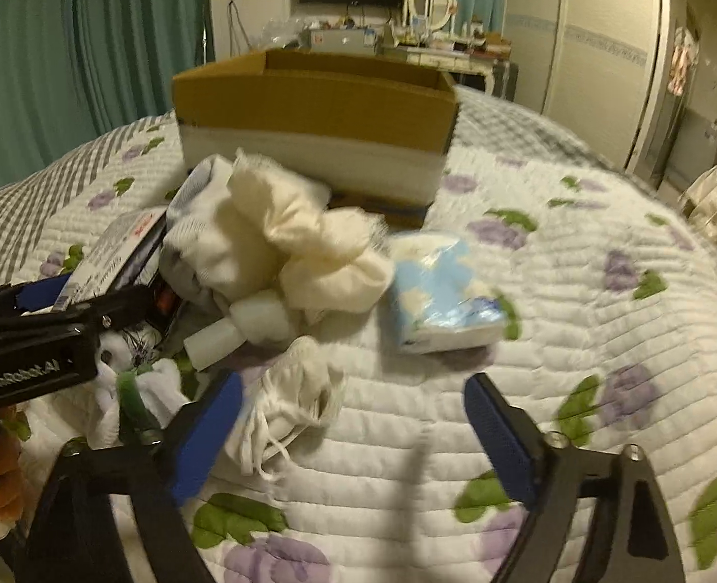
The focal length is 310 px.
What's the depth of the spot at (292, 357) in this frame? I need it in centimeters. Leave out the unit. 12.9
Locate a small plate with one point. Small plate not found
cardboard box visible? Yes
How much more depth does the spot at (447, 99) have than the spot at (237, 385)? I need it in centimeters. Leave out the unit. 6.3
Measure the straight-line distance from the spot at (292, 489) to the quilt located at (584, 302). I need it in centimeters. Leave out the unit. 20.7
